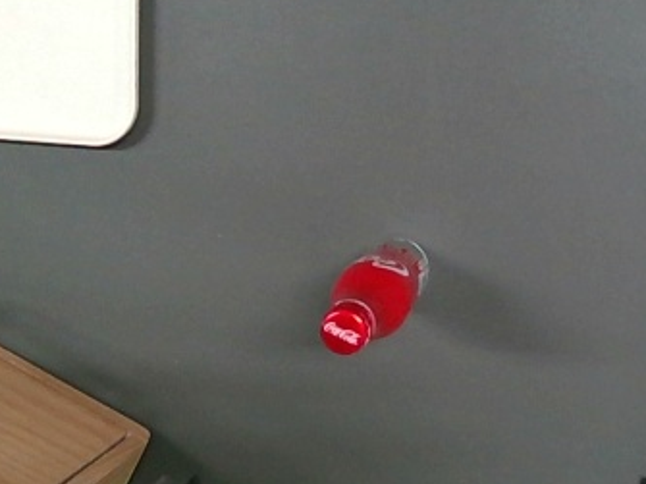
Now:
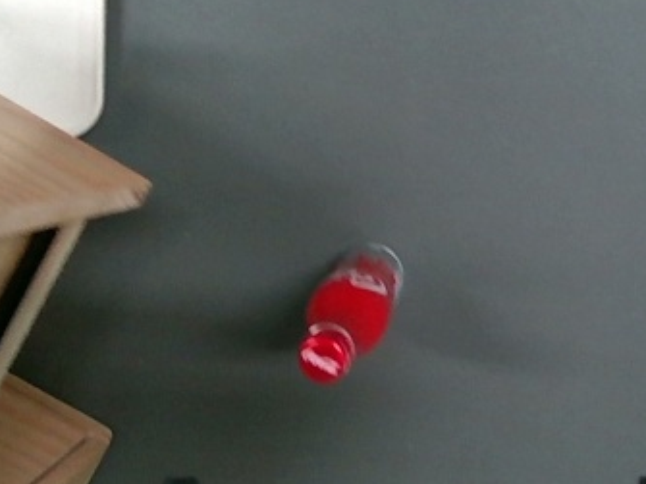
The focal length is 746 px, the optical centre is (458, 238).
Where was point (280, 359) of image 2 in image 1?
[311, 355]
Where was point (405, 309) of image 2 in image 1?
[430, 299]
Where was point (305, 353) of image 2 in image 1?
[327, 326]
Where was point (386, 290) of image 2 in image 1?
[409, 274]
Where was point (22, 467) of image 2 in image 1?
[63, 460]
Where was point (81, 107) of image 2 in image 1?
[115, 116]
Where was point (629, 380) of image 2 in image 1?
out of view
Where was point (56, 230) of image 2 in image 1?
moved
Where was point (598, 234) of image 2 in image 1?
[620, 219]
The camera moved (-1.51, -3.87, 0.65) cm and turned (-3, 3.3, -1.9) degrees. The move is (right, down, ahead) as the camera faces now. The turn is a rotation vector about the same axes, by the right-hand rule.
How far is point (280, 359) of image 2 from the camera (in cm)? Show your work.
Match in image 1: (311, 355)
Lens distortion: small
Corrected for the turn = (311, 355) rotated by (3, -3.3, 1.9) degrees = (264, 311)
Parallax in y = 311 - 359 = -48 px
Pixels from centre = 311 - 238 = 73 px
Depth = (focal length * move down - pixels from centre * move ahead) / parallax = (746 * (-3.87) - 73 * 0.65) / (-48) = (-2887.02 - 47.45) / (-48) = -2934.47 / (-48) = 61.1 cm
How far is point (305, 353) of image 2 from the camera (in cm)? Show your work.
Match in image 1: (327, 326)
Lens distortion: small
Corrected for the turn = (327, 326) rotated by (3, -3.3, 1.9) degrees = (281, 282)
Parallax in y = 282 - 353 = -71 px
Pixels from centre = 282 - 238 = 44 px
Depth = (focal length * move down - pixels from centre * move ahead) / parallax = (746 * (-3.87) - 44 * 0.65) / (-71) = (-2887.02 - 28.6) / (-71) = -2915.62 / (-71) = 41.1 cm
